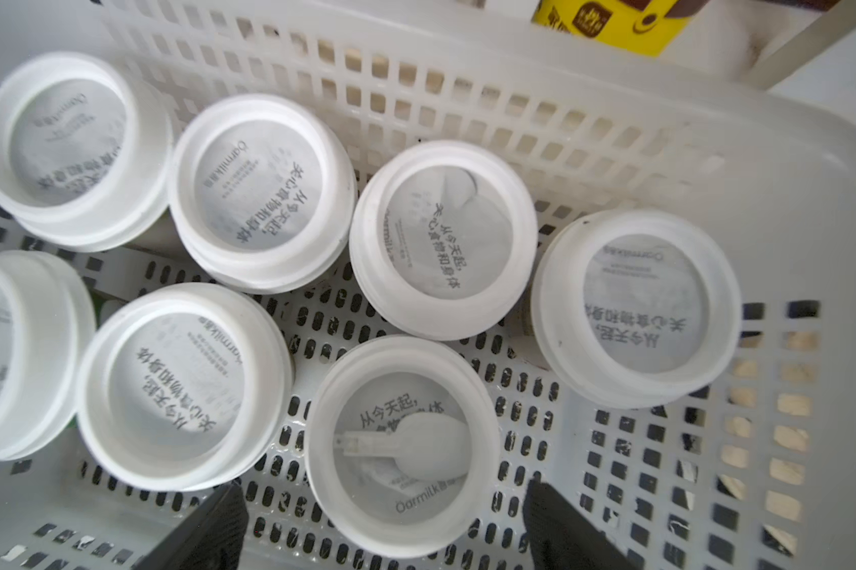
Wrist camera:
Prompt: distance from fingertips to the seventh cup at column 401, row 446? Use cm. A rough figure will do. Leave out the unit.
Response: 3

